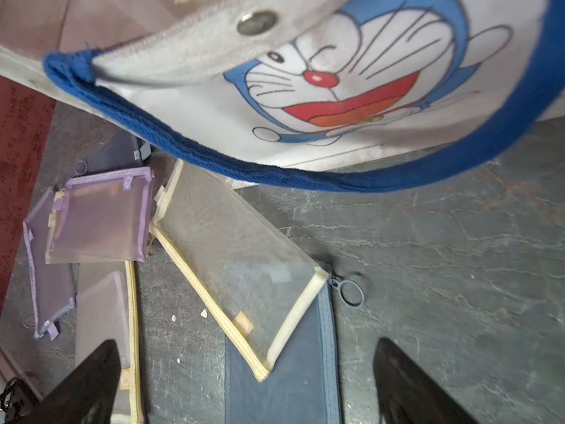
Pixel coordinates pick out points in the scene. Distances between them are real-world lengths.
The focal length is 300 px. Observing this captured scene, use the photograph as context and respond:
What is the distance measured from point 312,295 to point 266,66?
19.0 cm

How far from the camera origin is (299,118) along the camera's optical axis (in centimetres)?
19.3

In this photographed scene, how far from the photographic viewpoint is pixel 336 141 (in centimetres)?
27.9

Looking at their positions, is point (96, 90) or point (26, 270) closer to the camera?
point (96, 90)

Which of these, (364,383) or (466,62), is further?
(364,383)

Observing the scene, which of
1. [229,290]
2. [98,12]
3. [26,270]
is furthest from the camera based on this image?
[26,270]

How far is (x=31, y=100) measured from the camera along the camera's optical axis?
567mm

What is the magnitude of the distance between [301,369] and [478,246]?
17.4 centimetres

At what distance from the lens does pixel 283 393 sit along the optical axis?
0.289 metres

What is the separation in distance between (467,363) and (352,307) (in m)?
0.082

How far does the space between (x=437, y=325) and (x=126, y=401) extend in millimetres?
348

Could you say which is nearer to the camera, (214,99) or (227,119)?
(214,99)

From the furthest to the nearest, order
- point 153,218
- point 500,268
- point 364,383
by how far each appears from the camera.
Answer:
point 153,218 > point 364,383 > point 500,268

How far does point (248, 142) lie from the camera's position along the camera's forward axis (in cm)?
24.9

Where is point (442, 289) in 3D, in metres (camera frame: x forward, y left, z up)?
(0.247, -0.118, -0.053)

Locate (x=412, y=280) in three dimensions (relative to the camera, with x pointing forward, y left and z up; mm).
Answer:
(255, -100, -49)

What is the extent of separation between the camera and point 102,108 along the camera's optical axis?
0.111 m

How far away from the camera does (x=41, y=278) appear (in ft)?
1.598

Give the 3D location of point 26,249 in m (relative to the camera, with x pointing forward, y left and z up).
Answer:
(0.516, 0.499, -0.070)

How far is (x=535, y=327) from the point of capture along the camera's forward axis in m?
0.224

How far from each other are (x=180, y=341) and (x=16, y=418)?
1.236 feet

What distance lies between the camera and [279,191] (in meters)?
0.316
